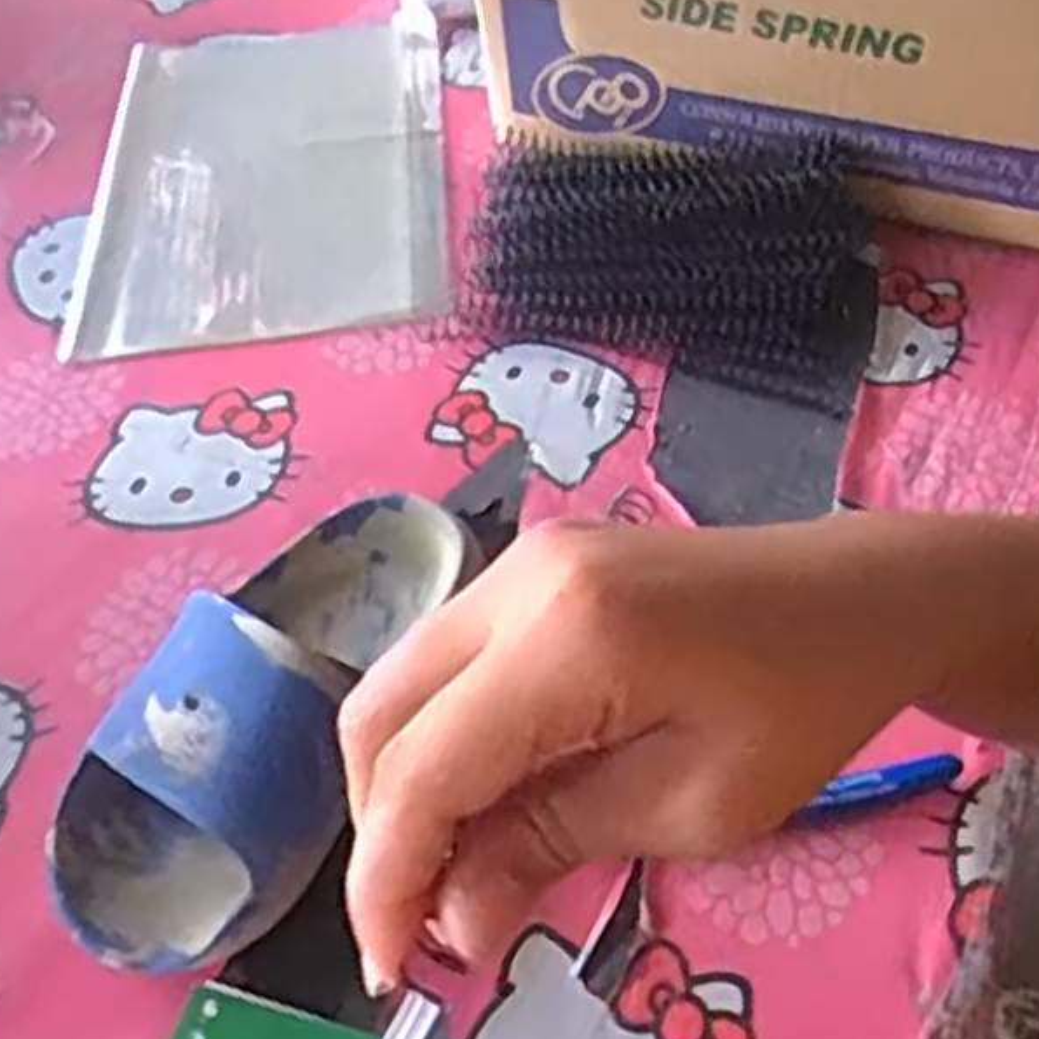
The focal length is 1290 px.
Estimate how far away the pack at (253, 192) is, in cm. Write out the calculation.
Edge pixels: (67, 305), (452, 302)
Real span parallel to the image plane ~ 20.2 cm
Span in pixels = sqrt((452 - 67)**2 + (305 - 302)**2) = 385 px
Depth = focal length * real span / span in pixels = 1290 * 20.2 / 385 = 67.7 cm
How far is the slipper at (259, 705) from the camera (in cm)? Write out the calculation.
Edge pixels: (396, 494), (112, 968)
Real span parallel to the image plane ~ 18.1 cm
Span in pixels = sqrt((396 - 112)**2 + (968 - 494)**2) = 553 px
Depth = focal length * real span / span in pixels = 1290 * 18.1 / 553 = 42.2 cm
